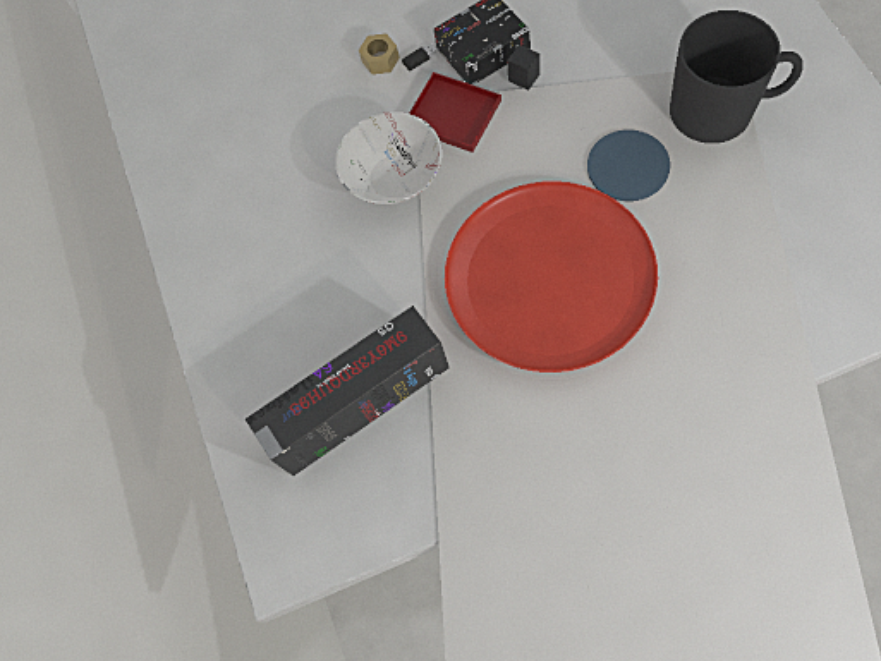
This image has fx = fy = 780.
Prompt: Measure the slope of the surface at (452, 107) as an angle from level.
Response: 0 degrees

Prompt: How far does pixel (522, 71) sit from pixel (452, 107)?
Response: 8.7 centimetres

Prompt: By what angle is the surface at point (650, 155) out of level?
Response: 0 degrees

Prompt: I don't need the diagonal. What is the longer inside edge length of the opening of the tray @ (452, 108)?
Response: 8.1 centimetres

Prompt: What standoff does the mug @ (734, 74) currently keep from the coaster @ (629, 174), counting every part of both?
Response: 2.7 centimetres

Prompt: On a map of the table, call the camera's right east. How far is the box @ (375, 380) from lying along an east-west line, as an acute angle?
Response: 35 degrees

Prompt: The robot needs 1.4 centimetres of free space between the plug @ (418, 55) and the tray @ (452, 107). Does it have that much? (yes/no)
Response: yes

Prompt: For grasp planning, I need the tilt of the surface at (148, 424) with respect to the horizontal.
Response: 90 degrees

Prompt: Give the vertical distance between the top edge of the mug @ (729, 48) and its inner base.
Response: 8.8 centimetres

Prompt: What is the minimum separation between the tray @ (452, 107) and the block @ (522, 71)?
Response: 2.5 centimetres

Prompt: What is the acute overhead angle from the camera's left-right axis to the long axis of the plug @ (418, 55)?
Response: 34 degrees

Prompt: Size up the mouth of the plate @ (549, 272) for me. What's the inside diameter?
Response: 20.7 centimetres

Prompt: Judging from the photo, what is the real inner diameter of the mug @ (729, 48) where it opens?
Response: 9.1 centimetres

